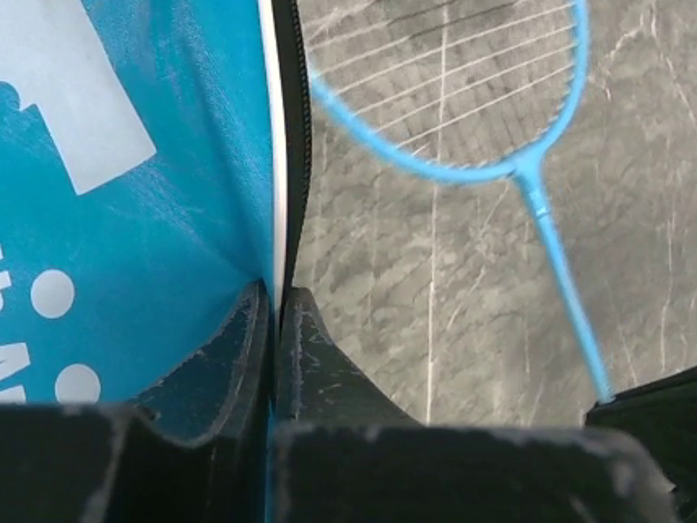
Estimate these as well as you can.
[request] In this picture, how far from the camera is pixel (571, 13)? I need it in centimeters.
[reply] Looking through the camera, pixel (571, 13) is about 44.1 cm away.
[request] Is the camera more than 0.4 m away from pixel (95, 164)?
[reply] no
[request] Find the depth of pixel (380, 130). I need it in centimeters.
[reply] The z-distance from the camera to pixel (380, 130) is 34.1 cm.
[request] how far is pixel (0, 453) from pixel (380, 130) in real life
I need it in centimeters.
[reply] The Euclidean distance from pixel (380, 130) to pixel (0, 453) measures 32.1 cm.
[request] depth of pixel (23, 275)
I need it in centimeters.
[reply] The camera sees pixel (23, 275) at a depth of 15.8 cm.
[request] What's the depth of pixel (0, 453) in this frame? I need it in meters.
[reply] In this image, the depth of pixel (0, 453) is roughly 0.032 m.
